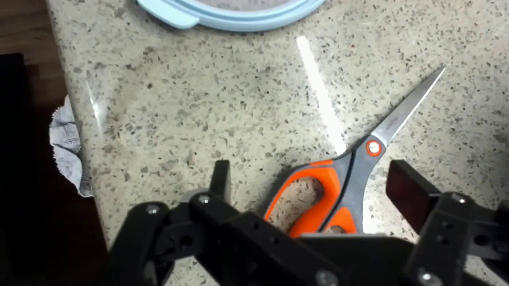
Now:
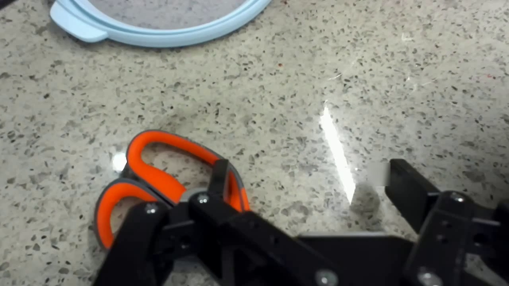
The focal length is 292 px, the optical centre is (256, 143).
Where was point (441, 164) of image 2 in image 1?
[480, 130]
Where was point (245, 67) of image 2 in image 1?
[323, 50]
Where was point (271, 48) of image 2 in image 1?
[343, 29]
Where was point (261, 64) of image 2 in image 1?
[336, 45]
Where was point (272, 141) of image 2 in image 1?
[356, 119]
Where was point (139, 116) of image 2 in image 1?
[241, 103]
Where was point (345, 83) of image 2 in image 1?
[407, 62]
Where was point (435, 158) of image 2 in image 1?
[475, 126]
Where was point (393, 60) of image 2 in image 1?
[443, 39]
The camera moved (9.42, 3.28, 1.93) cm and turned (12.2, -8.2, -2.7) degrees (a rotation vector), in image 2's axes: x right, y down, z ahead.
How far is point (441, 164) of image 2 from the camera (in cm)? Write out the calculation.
Match in image 1: (480, 130)
Lens distortion: small
Corrected for the turn = (480, 130) rotated by (-12.2, 8.2, 2.7) degrees = (559, 209)
Parallax in x = 559 - 441 = 118 px
Pixels from centre = 559 - 256 = 303 px
Depth = (focal length × move right - pixels from centre × move ahead) / parallax = (292 × 9.42 - 303 × 1.93) / 118 = (2750.64 - 584.79) / 118 = 2165.85 / 118 = 18.4 cm
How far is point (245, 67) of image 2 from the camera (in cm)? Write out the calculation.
Match in image 1: (323, 50)
Lens distortion: small
Corrected for the turn = (323, 50) rotated by (-12.2, 8.2, 2.7) degrees = (368, 117)
Parallax in x = 368 - 245 = 123 px
Pixels from centre = 368 - 256 = 112 px
Depth = (focal length × move right - pixels from centre × move ahead) / parallax = (292 × 9.42 - 112 × 1.93) / 123 = (2750.64 - 216.16) / 123 = 2534.48 / 123 = 20.6 cm
